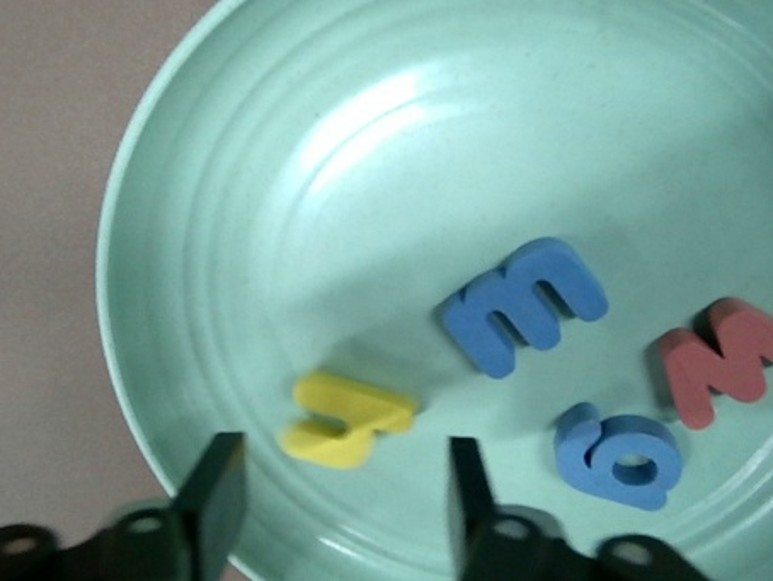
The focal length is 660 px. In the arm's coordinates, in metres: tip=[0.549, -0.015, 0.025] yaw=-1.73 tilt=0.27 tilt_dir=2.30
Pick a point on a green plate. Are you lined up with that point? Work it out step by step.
Green plate: pixel (467, 75)
Where the gripper would land: (360, 447)
Gap right in the image ~ 0.028 m
Gap up in the image ~ 0.099 m
Image right, in the arm's axes = (cos(yaw), sin(yaw)) = (cos(-1.73), sin(-1.73)) = (-0.159, -0.987)
Image up, in the arm's axes = (-sin(yaw), cos(yaw)) = (0.987, -0.159)
Move = gap right * image right + gap up * image up = 0.028 * (-0.159, -0.987) + 0.099 * (0.987, -0.159) = (0.093, -0.043) m
Goal = tip + move = (0.549, -0.015) + (0.093, -0.043) = (0.642, -0.058) m
Length of the move = sqrt(0.093**2 + (-0.043)**2) = 0.102 m
Lined up (within 0.02 m)? 0.102 >= 0.02, so no
